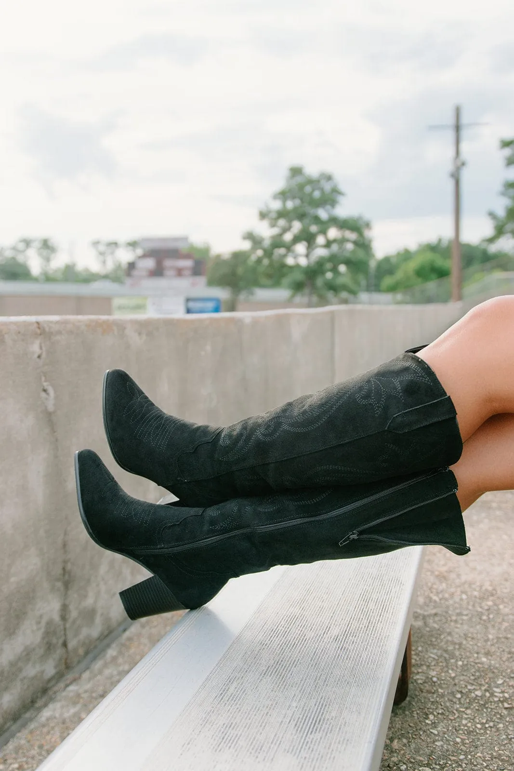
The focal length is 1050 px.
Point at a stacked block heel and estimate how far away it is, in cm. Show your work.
Position in the image: (149, 599)
Edges: (121, 600), (177, 599)
Size in pixels = √((177 − 121)² + (600 − 599)²) = 56 px
Actual size ≈ 6.0 cm
Depth = focal length × actual size ÷ size in pixels = 1050 × 6.0 ÷ 56 = 112.5 cm
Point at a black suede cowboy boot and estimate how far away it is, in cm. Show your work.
Position in the image: (257, 530)
Edges: (97, 542), (461, 514)
Size in pixels = √((461 − 97)² + (542 − 514)²) = 365 px
Actual size ≈ 37.4 cm
Depth = focal length × actual size ÷ size in pixels = 1050 × 37.4 ÷ 365 = 107.6 cm
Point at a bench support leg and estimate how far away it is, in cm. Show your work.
Position in the image: (404, 673)
Edges: (399, 703), (410, 629)
Size in pixels = √((410 − 399)² + (703 − 629)²) = 75 px
Actual size ≈ 8.7 cm
Depth = focal length × actual size ÷ size in pixels = 1050 × 8.7 ÷ 75 = 121.8 cm
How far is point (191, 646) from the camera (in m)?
1.040
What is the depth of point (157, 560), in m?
1.114
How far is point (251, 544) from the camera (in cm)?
107.4
